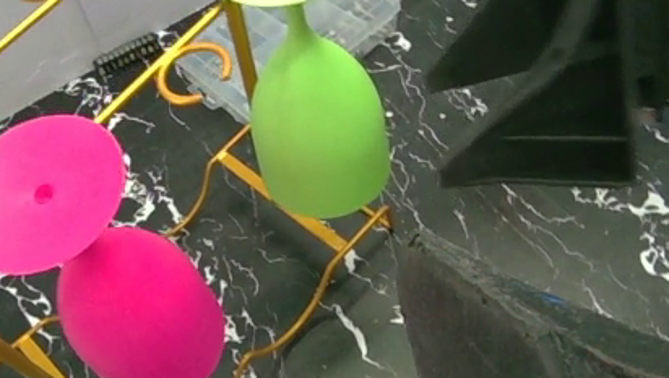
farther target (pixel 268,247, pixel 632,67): pixel 268,247
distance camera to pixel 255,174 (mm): 624
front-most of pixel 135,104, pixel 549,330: pixel 549,330
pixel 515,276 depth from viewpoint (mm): 603
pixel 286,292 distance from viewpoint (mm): 605
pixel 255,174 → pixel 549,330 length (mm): 537
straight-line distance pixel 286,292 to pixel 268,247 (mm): 46
